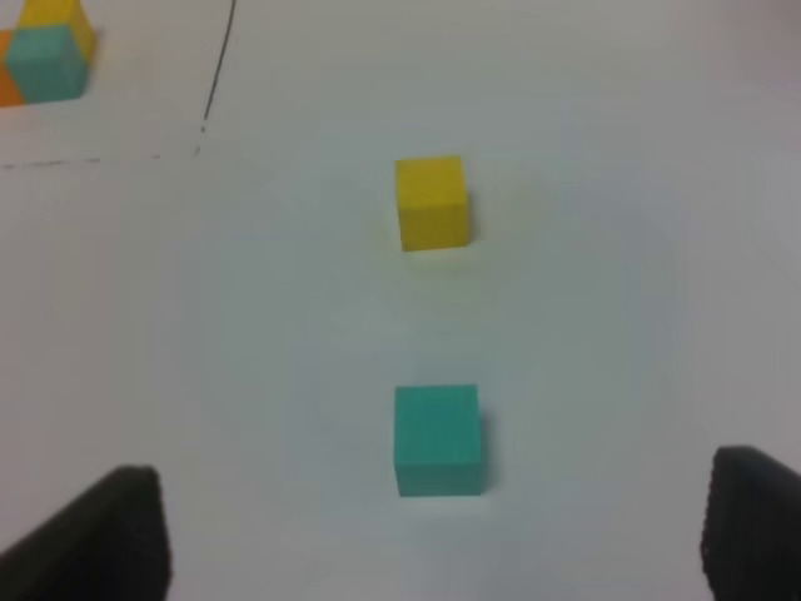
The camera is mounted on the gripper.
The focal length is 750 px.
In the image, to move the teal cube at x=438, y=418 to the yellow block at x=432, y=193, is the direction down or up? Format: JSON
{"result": "up"}
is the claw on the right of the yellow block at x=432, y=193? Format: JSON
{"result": false}
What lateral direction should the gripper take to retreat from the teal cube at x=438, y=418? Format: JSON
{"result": "left"}
